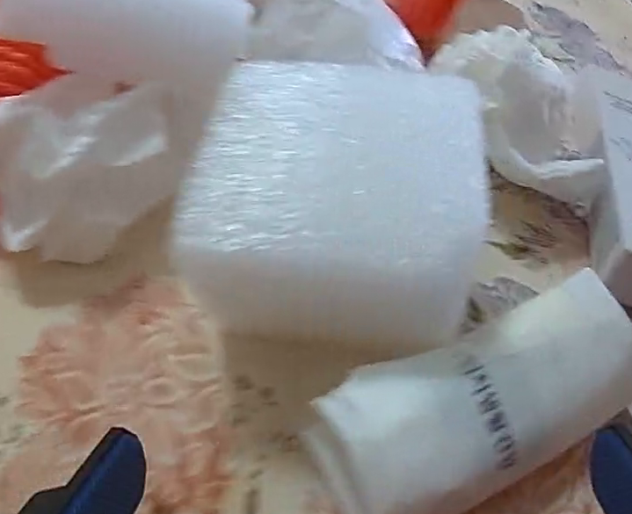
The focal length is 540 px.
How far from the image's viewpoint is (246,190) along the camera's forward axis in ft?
0.40

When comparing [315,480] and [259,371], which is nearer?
[315,480]

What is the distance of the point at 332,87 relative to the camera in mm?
135

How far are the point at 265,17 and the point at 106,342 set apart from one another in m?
0.14

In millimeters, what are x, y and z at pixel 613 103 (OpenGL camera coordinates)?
(149, 80, -238)

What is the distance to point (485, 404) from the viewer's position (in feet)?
0.38

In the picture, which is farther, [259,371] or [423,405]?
[259,371]

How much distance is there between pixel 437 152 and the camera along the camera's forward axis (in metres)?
0.13

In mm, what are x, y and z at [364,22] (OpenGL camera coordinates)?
(17, 90, -195)

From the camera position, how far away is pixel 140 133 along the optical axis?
0.525ft

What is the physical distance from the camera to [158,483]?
0.413 feet

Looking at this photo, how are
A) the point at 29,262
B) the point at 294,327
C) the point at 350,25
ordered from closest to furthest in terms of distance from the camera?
1. the point at 294,327
2. the point at 29,262
3. the point at 350,25

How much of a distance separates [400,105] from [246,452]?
0.10 metres

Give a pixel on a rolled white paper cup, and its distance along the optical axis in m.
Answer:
[477, 404], 0.116 m

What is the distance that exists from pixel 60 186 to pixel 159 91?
43 millimetres

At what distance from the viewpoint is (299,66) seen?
139mm

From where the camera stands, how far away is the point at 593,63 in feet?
1.11

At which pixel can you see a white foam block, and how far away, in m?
(328,203), 0.120 m
